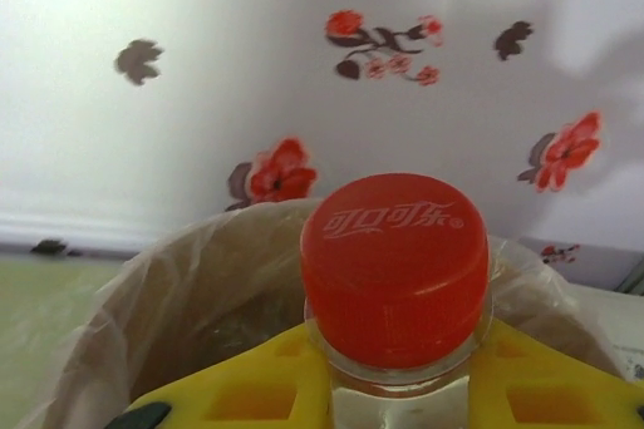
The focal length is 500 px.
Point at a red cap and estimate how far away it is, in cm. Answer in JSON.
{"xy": [394, 265], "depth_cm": 6.9}
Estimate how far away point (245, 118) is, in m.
0.461
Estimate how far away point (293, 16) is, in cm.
41.2
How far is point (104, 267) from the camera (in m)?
0.491
